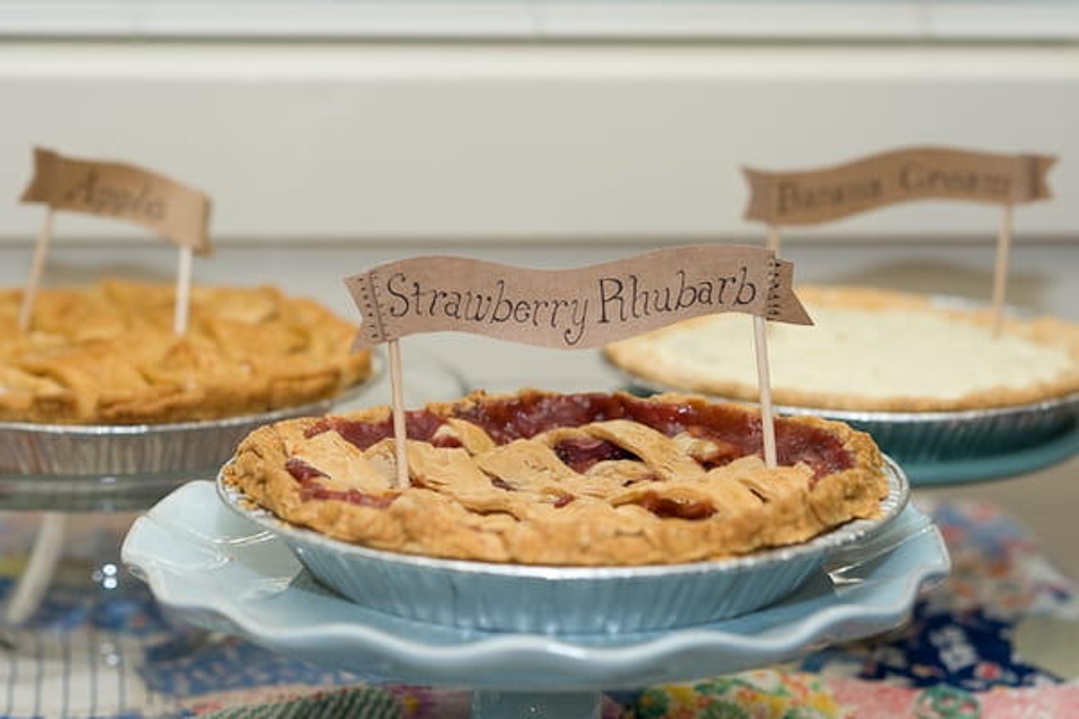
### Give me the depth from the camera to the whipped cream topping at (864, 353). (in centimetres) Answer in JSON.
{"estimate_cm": 127}

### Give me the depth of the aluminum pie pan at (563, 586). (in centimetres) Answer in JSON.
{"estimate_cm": 79}

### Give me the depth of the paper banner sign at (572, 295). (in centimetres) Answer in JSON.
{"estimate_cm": 89}

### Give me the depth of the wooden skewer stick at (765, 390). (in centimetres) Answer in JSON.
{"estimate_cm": 90}

